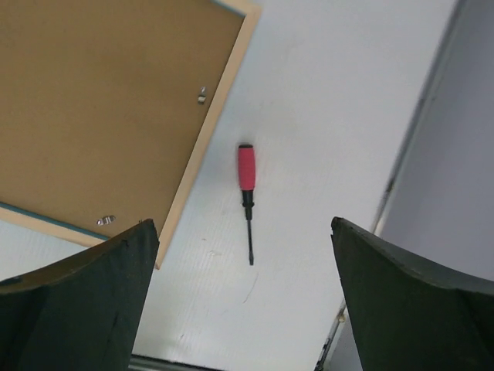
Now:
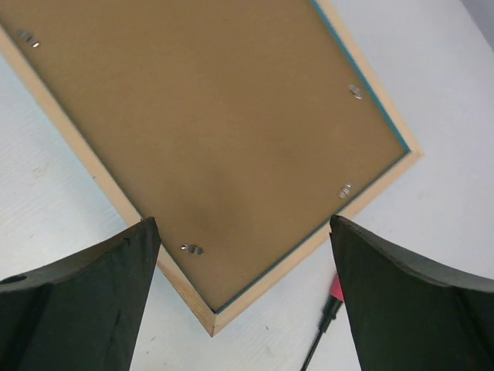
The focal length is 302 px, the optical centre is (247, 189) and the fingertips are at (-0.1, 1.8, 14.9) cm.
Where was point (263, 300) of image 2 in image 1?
[186, 221]
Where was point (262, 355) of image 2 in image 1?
[210, 259]
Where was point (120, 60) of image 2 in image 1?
out of view
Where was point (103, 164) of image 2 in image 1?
out of view
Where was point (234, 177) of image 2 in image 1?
[97, 145]
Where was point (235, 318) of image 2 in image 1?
[170, 246]
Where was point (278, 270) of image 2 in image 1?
[182, 186]
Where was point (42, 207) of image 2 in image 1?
out of view
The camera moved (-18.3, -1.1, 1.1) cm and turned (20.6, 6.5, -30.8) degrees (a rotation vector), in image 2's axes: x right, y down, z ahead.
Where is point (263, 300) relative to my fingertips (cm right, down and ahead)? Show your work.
Same point in image 1: (186, 221)
Lens distortion: small
With the camera's turn undone = (186, 221) rotated by (-20.6, -6.5, 30.8) degrees = (104, 285)
Parallax in x = 104 - 263 = -159 px
Pixels from centre = 104 - 247 = -143 px
Depth = (focal length * move right - pixels from centre * move ahead) / parallax = (302 * (-18.3) - (-143) * 1.1) / (-159) = (-5526.6 - (-157.3)) / (-159) = -5369.3 / (-159) = 33.8 cm
Right of the camera = (x - centre x) * depth / focal length = (263 - 247) * 33.8 / 302 = 1.8 cm
Down from the camera = (y - centre y) * depth / focal length = (300 - 189) * 33.8 / 302 = 12.4 cm
Offset = (right, down, depth) - fingertips = (1.8, 12.4, 33.8) - (-0.1, 1.8, 14.9) = (1.9, 10.6, 18.9) cm
Would the fingertips close on that exact spot? no
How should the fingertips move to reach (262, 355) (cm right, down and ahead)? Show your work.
Same point in image 1: (210, 259)
Lens distortion: small
With the camera's turn undone = (210, 259) rotated by (-20.6, -6.5, 30.8) degrees = (99, 341)
Parallax in x = 99 - 262 = -163 px
Pixels from centre = 99 - 247 = -148 px
Depth = (focal length * move right - pixels from centre * move ahead) / parallax = (302 * (-18.3) - (-148) * 1.1) / (-163) = (-5526.6 - (-162.8)) / (-163) = -5363.8 / (-163) = 32.9 cm
Right of the camera ~ 1.6 cm
Down from the camera ~ 18.3 cm
Offset = (right, down, depth) - fingertips = (1.6, 18.3, 32.9) - (-0.1, 1.8, 14.9) = (1.7, 16.5, 18.0) cm
Would the fingertips close on that exact spot? no
